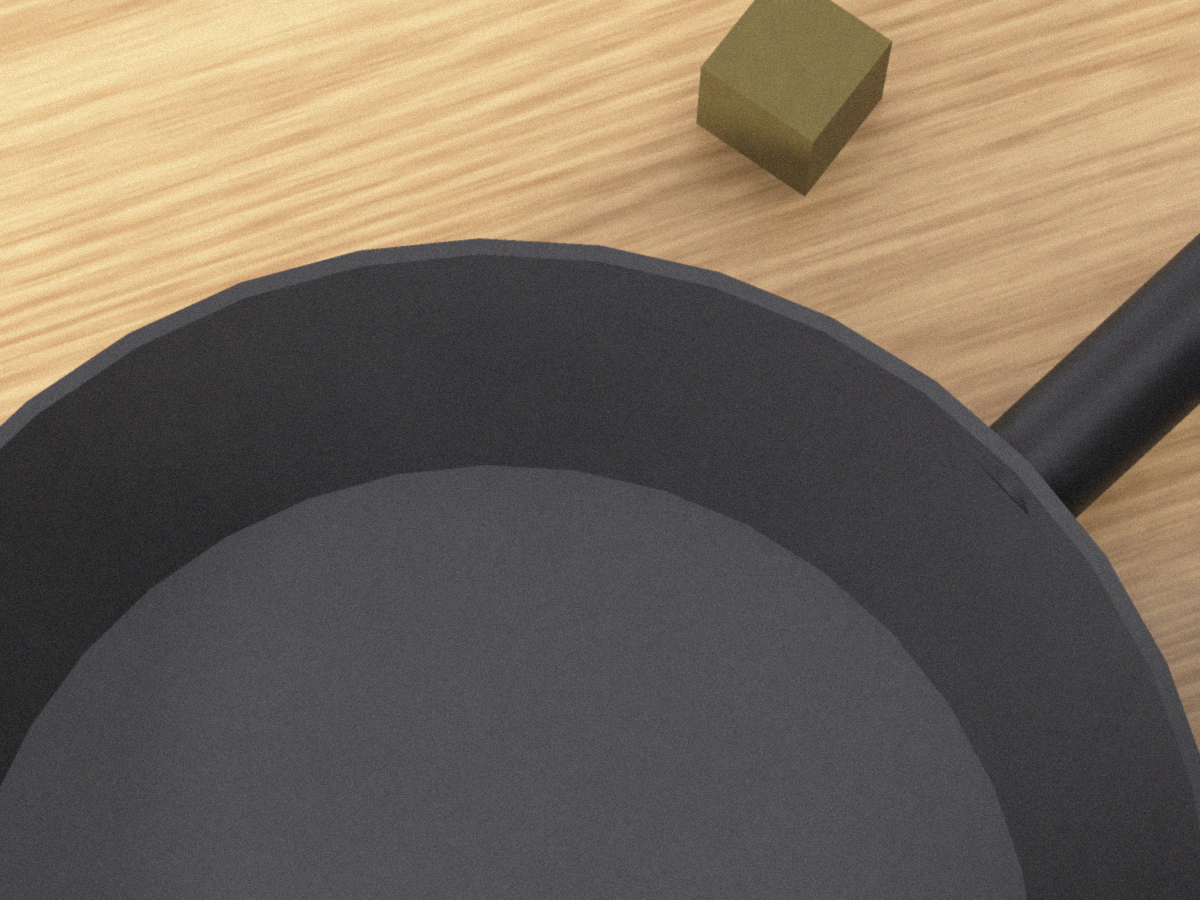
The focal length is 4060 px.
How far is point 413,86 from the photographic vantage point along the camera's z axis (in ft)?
2.481

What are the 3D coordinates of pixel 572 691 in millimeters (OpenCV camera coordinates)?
(-5, 42, 713)

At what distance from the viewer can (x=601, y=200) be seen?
0.749 m

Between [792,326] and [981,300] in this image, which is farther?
[981,300]

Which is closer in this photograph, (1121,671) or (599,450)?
(1121,671)

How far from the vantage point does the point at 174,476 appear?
70.9cm

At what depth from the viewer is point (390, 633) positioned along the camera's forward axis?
2.350 ft

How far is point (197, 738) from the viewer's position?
27.93 inches

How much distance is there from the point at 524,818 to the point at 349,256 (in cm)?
10.2

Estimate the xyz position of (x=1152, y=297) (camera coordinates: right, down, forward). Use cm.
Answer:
(9.4, -2.6, 69.1)

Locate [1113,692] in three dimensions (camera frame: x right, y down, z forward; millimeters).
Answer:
(86, 41, 681)

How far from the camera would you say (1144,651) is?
0.674 m

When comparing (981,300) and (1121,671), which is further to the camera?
(981,300)

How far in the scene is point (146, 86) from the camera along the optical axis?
29.75 inches

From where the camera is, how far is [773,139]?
0.737 metres

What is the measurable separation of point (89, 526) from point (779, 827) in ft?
0.429

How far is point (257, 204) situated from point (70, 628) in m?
0.090

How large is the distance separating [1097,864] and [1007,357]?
0.103 meters

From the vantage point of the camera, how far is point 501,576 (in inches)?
28.35

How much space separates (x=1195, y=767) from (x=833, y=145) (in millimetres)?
143

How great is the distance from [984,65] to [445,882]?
0.610 feet
